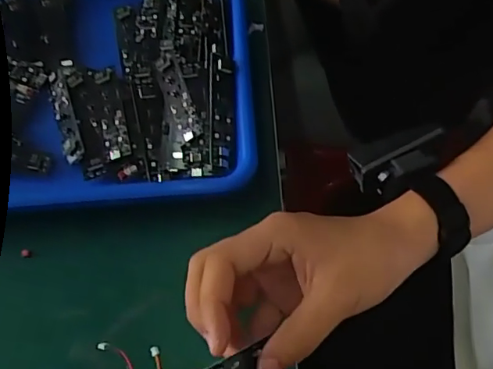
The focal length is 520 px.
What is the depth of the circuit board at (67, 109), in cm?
43.6
